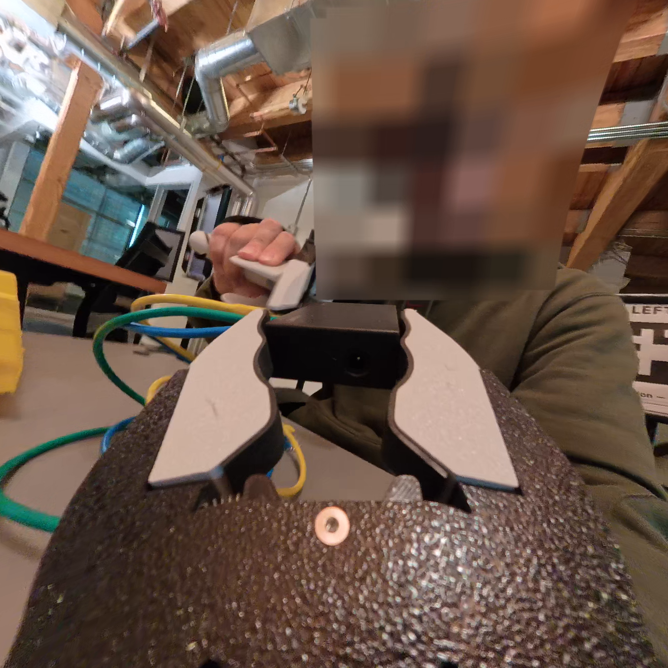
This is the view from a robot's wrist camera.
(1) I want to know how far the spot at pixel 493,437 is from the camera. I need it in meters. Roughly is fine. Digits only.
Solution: 0.07
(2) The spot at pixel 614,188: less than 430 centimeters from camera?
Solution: yes
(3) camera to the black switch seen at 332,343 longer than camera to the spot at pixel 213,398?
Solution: yes
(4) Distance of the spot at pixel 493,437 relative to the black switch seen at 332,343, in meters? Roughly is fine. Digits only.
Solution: 0.06
